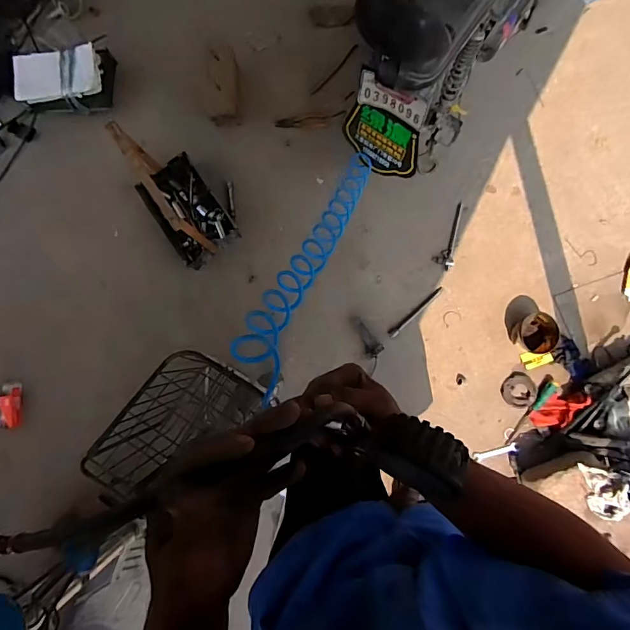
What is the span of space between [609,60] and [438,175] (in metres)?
0.631

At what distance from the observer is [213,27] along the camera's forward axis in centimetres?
165.8

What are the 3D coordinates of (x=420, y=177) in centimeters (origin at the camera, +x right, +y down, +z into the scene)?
(34.7, -45.0, 139.0)

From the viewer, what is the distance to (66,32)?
5.192ft

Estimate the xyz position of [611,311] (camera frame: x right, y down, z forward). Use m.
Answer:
(0.896, -0.011, 1.283)

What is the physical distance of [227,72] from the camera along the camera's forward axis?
1.422 metres

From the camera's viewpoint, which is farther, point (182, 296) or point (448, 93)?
point (182, 296)

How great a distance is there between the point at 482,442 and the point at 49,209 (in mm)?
1722

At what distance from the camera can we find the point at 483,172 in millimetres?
1385

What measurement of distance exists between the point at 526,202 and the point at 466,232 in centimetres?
20.6

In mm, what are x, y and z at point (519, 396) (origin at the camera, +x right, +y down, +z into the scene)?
(628, 251, 1302)

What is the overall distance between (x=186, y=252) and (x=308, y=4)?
1052mm

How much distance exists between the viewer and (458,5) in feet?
2.893

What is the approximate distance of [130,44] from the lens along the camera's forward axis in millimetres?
1647

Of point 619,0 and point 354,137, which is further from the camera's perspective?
point 619,0

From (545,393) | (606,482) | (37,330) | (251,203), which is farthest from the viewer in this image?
(37,330)

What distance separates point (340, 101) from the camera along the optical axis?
1.523 meters

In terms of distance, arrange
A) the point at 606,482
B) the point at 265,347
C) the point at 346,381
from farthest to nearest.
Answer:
1. the point at 606,482
2. the point at 265,347
3. the point at 346,381

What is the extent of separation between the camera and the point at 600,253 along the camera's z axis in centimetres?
131.4

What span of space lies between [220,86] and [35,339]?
1186 millimetres

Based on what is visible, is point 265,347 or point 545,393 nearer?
point 265,347

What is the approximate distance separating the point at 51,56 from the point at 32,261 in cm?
72.8

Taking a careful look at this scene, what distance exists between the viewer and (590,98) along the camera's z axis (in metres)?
1.358
